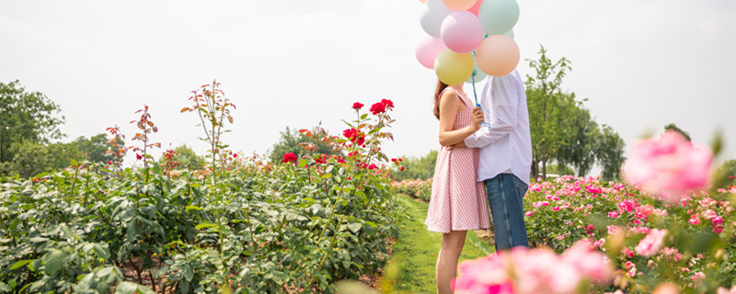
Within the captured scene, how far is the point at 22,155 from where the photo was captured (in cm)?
2306

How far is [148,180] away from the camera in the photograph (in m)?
2.37

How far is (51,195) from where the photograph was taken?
2.11 metres

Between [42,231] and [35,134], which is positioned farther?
[35,134]

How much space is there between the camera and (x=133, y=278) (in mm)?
2775

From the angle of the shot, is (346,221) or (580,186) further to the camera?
(580,186)

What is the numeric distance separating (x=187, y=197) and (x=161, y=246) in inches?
12.9

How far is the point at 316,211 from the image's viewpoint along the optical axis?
2.12m

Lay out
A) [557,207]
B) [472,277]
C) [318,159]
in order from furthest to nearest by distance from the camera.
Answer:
1. [557,207]
2. [318,159]
3. [472,277]

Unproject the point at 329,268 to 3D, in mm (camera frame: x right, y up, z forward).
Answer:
(-243, -776, 2436)

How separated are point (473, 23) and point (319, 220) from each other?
1.31 m

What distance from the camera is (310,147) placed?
3330 millimetres

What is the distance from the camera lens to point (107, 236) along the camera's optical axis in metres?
2.14

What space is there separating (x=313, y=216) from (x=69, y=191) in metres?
1.72

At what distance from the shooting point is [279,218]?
210 centimetres

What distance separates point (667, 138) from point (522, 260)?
364mm

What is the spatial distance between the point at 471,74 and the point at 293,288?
184 cm

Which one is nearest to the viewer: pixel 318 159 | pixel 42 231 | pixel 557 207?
pixel 42 231

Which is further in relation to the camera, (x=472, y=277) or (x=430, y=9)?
(x=430, y=9)

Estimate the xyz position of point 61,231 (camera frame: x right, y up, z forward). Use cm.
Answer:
(-143, -40, 178)

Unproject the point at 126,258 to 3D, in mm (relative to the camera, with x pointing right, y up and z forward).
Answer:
(-1272, -589, 2016)

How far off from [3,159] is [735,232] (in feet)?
109

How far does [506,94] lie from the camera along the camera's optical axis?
2057 millimetres
